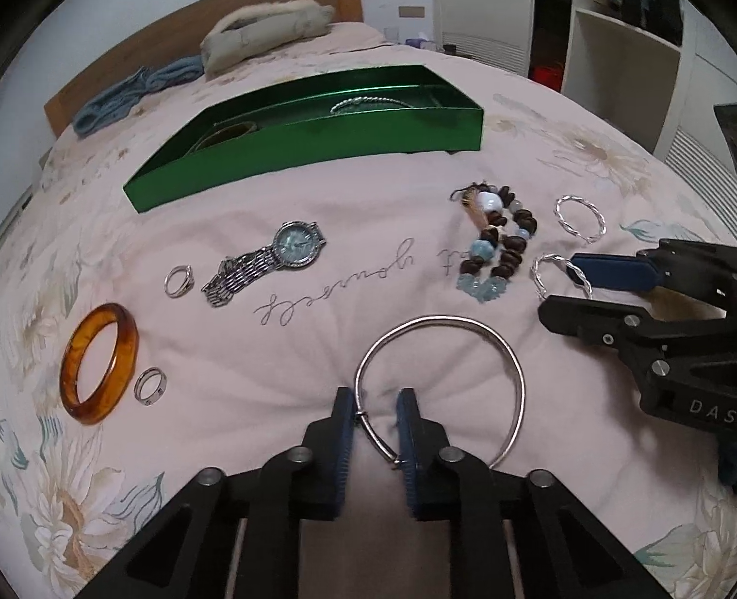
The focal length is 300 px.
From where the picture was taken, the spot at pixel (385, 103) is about 269 millimetres away.
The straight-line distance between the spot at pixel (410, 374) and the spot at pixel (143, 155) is 499 millimetres.
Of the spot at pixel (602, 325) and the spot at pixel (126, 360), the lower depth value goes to the spot at pixel (602, 325).
